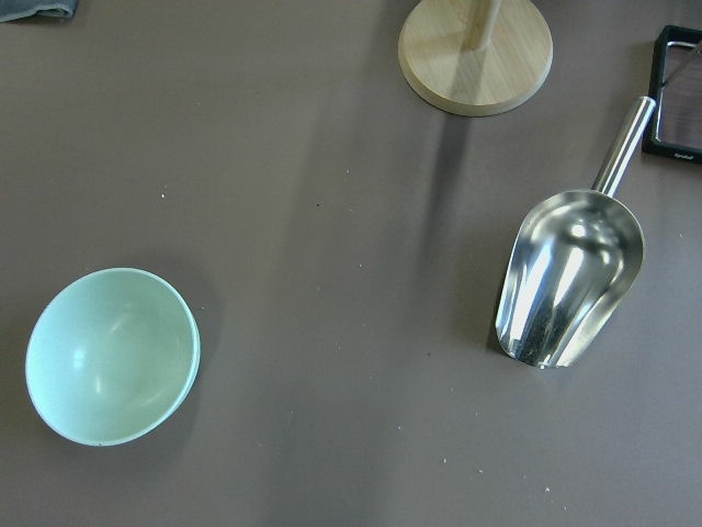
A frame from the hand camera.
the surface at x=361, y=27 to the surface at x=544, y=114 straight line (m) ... 0.20
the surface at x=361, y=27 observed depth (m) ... 0.52
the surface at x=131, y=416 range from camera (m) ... 0.42
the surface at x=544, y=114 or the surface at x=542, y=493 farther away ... surface at x=544, y=114
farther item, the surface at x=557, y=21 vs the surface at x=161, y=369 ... surface at x=557, y=21
